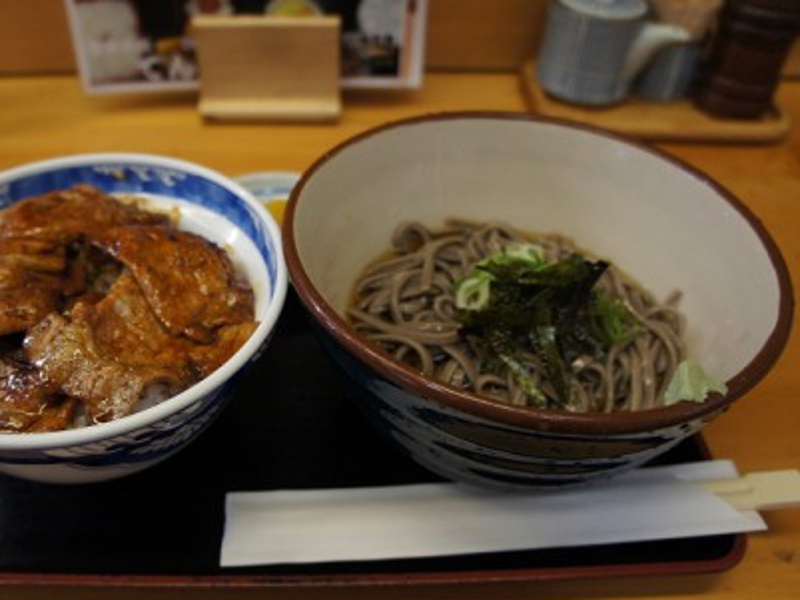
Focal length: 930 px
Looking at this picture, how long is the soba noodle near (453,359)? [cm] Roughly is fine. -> 14
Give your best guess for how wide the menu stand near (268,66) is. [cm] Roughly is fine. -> 9
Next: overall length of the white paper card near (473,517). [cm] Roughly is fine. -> 21
